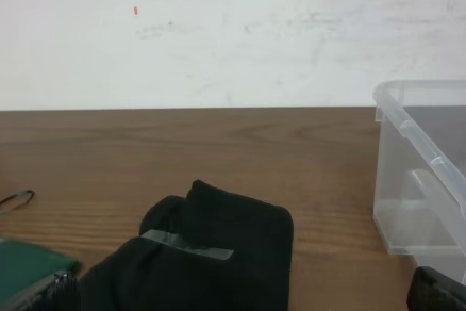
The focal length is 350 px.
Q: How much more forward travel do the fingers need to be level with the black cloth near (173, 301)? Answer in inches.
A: 4 inches
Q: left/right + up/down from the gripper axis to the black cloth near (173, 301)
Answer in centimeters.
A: 4 centimeters left; 11 centimeters down
